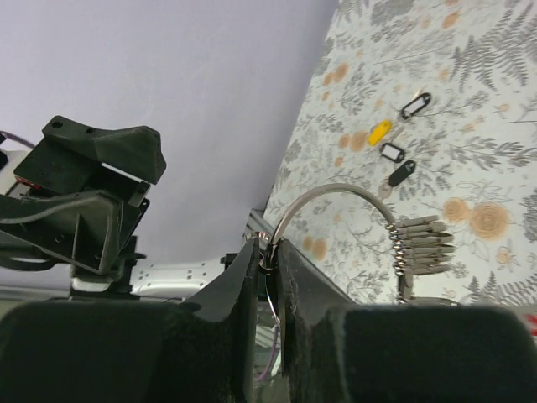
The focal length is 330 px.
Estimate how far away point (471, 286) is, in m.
0.349
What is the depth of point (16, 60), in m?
0.592
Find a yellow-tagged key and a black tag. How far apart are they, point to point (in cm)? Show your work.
Yellow-tagged key: pixel (379, 132), depth ≈ 51.5 cm
Black tag: pixel (407, 168), depth ≈ 45.4 cm
Difference across the image ≈ 6.6 cm
Depth difference = 51.5 − 45.4 = 6.1 cm
Total distance = √(difference across the image² + depth difference²) = √(6.6² + 6.1²) = 9.0 cm
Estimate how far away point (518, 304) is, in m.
0.307
